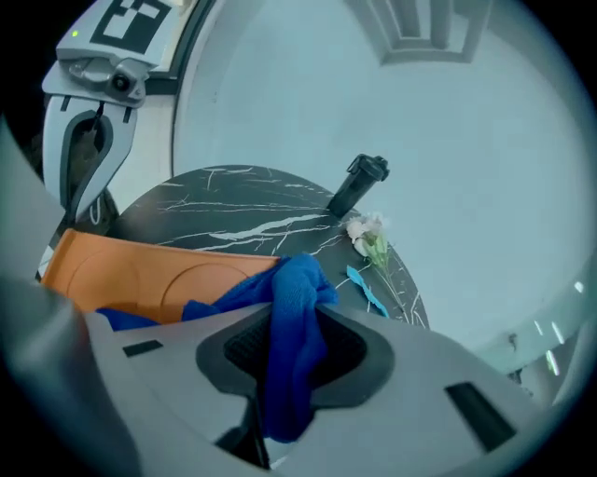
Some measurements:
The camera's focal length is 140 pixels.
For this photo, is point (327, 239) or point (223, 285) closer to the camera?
Looks like point (223, 285).
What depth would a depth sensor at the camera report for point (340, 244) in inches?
Somewhere near 14.0 in.
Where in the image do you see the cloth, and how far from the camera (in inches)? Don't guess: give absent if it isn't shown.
(293, 317), 3.4 in
